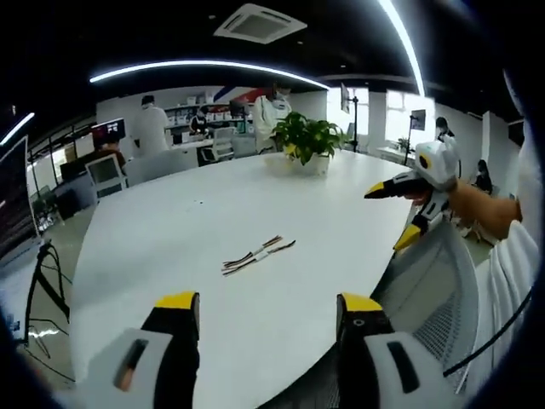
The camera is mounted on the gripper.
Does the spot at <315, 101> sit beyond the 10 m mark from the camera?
No.
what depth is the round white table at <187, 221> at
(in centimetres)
51.6 cm from the camera.
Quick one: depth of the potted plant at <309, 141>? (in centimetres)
It's 81.1 cm away.
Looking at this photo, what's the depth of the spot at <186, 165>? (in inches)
It's roughly 44.7 in from the lens.
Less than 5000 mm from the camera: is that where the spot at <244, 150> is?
Yes.
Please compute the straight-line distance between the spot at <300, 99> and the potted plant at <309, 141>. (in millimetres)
Looks like 6821 mm.
